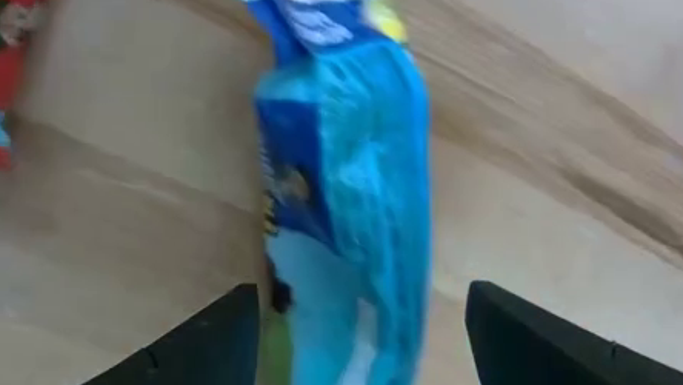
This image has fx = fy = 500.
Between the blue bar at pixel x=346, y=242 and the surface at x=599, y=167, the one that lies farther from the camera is the surface at x=599, y=167.
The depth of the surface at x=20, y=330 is 10.7 centimetres.
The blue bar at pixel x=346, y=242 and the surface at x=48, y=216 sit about 6.2 centimetres from each other.
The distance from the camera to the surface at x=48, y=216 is 10.0 centimetres.
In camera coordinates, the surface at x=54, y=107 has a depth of 9.4 centimetres.
